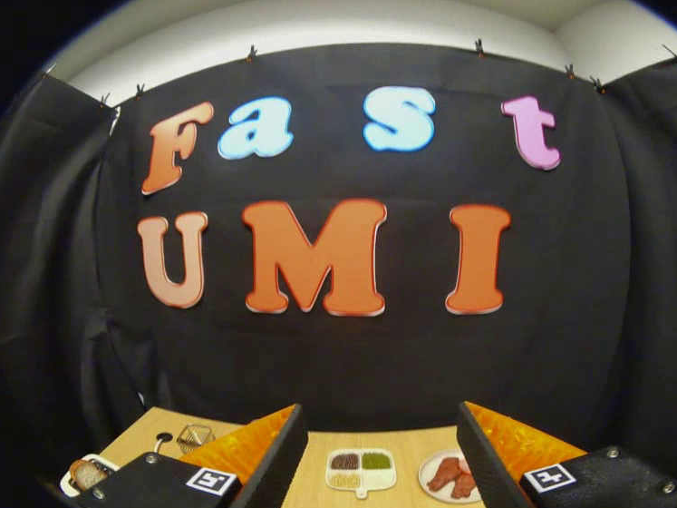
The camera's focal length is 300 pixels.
point (477,239) further than 90 cm from cam
Answer yes or no.
No.

Distance of point (335,415) from the lens? (in centimeters) Just the number.
74.7

From this vantage point, how far off is point (610,300)? (in centimeters) Just the number.
58.2

What's the depth to point (386,297)? (in centimeters) Just the number.
69.6

How far does point (607,415) lie from the point of view of this shot? (in centimeters) Just the number.
51.9

Next, the distance between point (607,415) and point (335,415). (in centimeters) Just the number.
92.2

Point (249,353) is how far from the camera? (in centimeters) Just the number.
78.3

Depth estimate for point (512,401), please. (in centimeters) Just the number.
65.0

